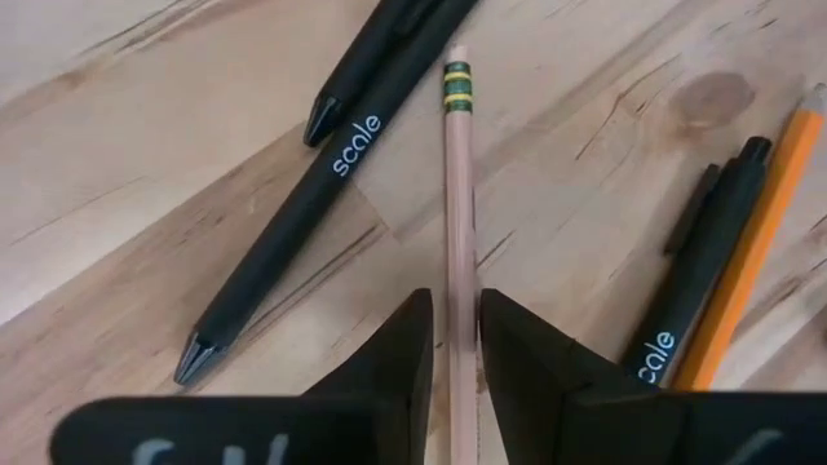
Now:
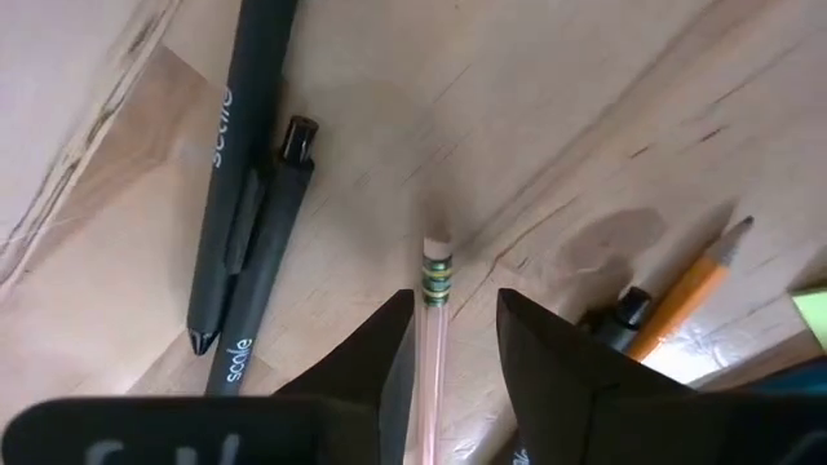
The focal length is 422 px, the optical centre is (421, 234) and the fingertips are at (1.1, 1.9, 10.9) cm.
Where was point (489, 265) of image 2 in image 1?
[610, 106]
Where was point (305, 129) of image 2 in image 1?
out of view
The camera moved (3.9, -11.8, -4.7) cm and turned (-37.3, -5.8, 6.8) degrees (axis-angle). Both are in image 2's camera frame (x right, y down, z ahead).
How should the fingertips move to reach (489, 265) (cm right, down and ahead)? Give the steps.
Same point in image 1: (610, 106)
Lens distortion: small
Without the rotation = (610, 106) rotated by (37.3, 5.8, -6.8) degrees = (770, -443)
Parallax in y = -443 - 265 = -708 px
Pixels from centre = -443 - 234 = -677 px
Depth = (focal length * move down - pixels from centre * move ahead) / parallax = (422 * (-11.8) - (-677) * (-4.7)) / (-708) = (-4979.6 - 3181.9) / (-708) = -8161.5 / (-708) = 11.5 cm
Right of the camera = (x - centre x) * depth / focal length = (489 - 421) * 11.5 / 422 = 1.9 cm
Down from the camera = (y - centre y) * depth / focal length = (265 - 234) * 11.5 / 422 = 0.8 cm
Offset = (right, down, depth) - fingertips = (1.9, 0.8, 11.5) - (1.1, 1.9, 10.9) = (0.8, -1.1, 0.6) cm
If I closed now, would that point be between the fingertips? maybe
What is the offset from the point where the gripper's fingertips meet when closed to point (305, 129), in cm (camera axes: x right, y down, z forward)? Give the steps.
Same point in image 1: out of view, so can't triangulate
Depth by eye: about 9.0 cm
Right of the camera = (x - centre x) * depth / focal length = (305 - 421) * 9.0 / 422 = -2.5 cm
Down from the camera = (y - centre y) * depth / focal length = (129 - 234) * 9.0 / 422 = -2.2 cm
Offset = (right, down, depth) - fingertips = (-2.5, -2.2, 9.0) - (1.1, 1.9, 10.9) = (-3.6, -4.1, -1.9) cm
If I closed now, would that point be between the fingertips? no
